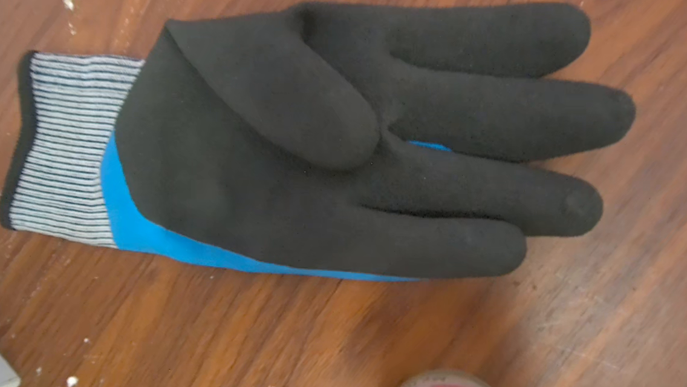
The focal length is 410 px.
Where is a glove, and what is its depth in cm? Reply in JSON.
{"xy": [309, 140], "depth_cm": 15.1}
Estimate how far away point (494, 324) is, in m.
0.161
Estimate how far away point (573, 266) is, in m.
0.158
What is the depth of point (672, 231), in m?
0.153
